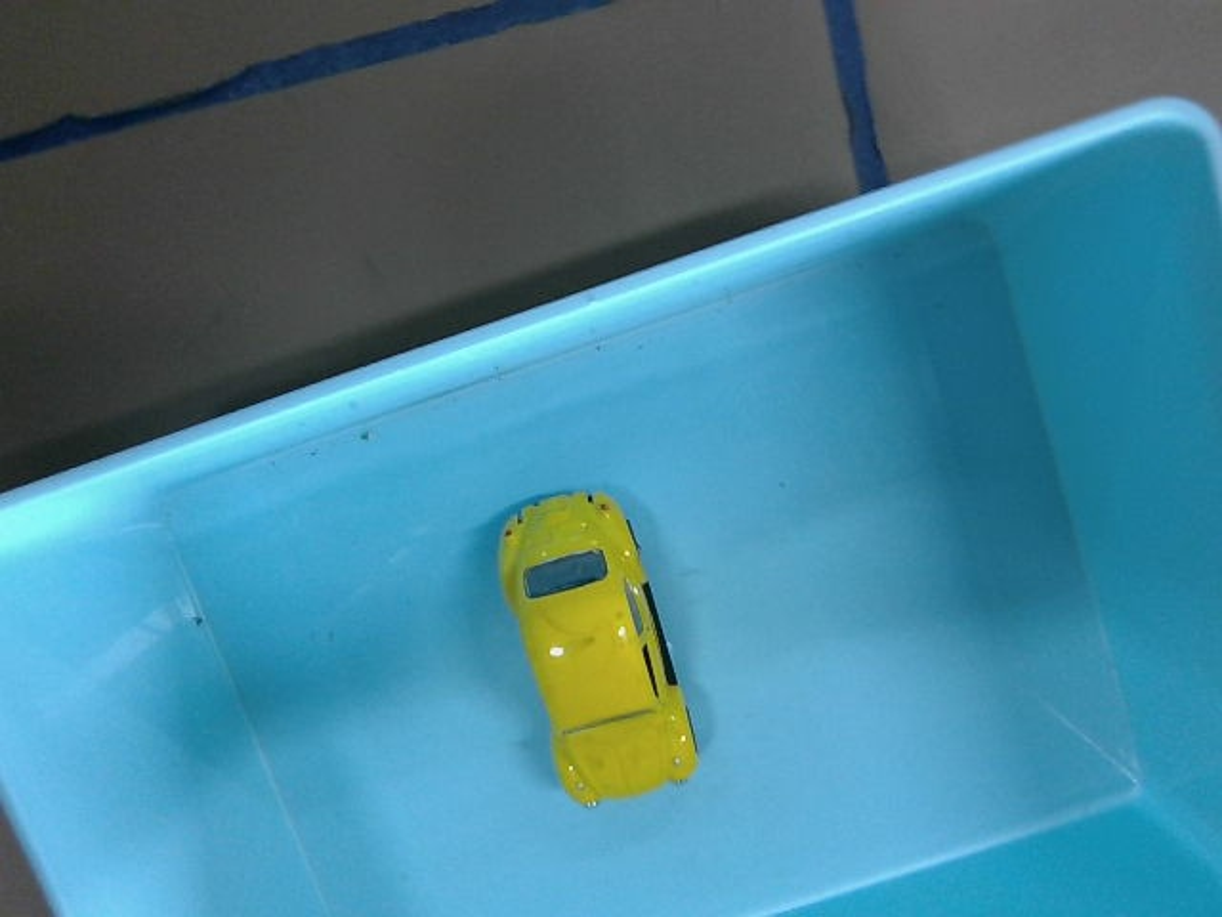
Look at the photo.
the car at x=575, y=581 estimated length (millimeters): 106
